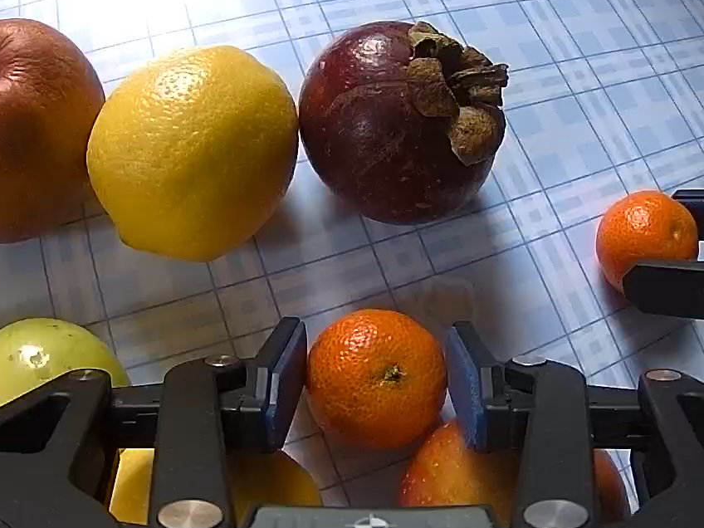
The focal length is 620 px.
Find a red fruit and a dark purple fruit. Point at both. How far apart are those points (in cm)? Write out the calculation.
Red fruit: at (461, 471), depth: about 11.9 cm
Dark purple fruit: at (398, 123), depth: about 15.7 cm
Difference in the image plane: about 7.7 cm
Depth difference = 15.7 - 11.9 = 3.8 cm
Distance = sqrt(difference in the image plane^2 + depth difference^2) = sqrt(7.7^2 + 3.8^2) = 8.6 cm
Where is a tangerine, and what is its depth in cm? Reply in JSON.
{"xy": [378, 376], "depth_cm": 13.7}
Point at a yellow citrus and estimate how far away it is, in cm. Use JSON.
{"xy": [195, 152], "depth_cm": 14.3}
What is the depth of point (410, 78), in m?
0.155
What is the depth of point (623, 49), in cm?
26.0
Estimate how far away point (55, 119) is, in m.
0.146
